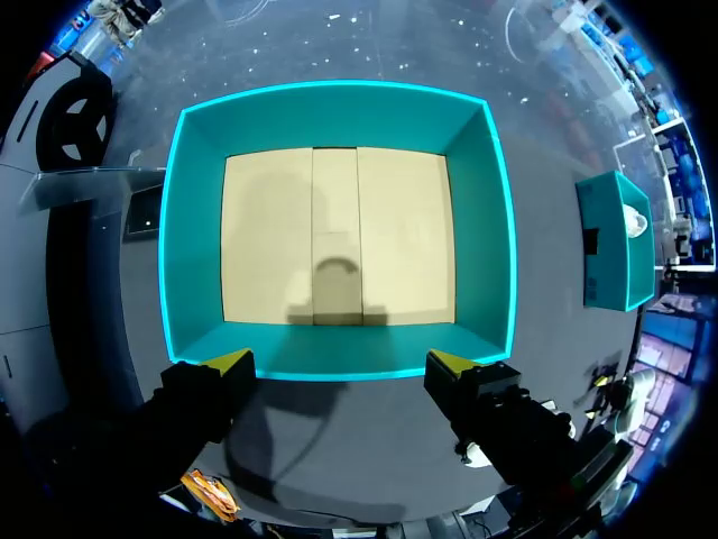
the depth at pixel 511,286, in centimeters? No need to be exact. Say it as you would aloud. Twenty centimetres.
Please estimate how far pixel 467,355 lies from pixel 314,147. In centimeters, please. No need to be exact. Say it as you would aloud. Thirty-four centimetres.
Please tell me the depth of pixel 467,355 as seen from the camera. In centimeters, please. No need to be exact. Say it as you would aloud. Twenty-one centimetres.
please estimate depth for pixel 238,436
In centimeters, please. No need to be exact. Say it as you would aloud. Thirty-three centimetres.
farther from camera: pixel 314,147 than pixel 440,368? Yes.
What's the range from the camera to pixel 532,236, in centimeters? No need to be exact. Say it as you would aloud. Thirty-five centimetres.
